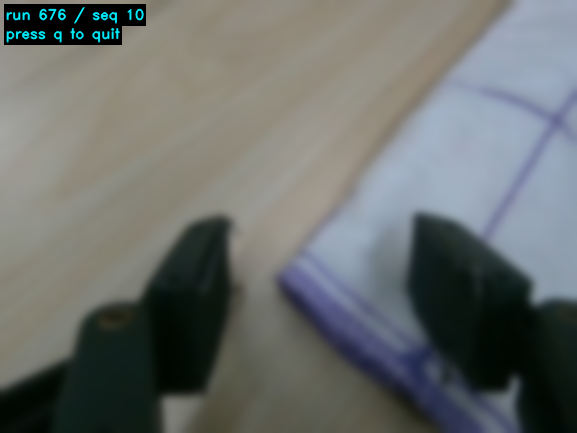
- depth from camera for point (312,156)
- About 5.2 inches
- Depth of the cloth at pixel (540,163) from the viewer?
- About 5.2 inches
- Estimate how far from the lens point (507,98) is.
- About 5.7 inches
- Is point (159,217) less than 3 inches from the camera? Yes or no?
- No
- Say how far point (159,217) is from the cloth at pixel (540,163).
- About 5.0 inches
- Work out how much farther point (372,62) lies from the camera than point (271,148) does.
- About 0.9 inches
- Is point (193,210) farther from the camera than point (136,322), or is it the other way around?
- Point (193,210)
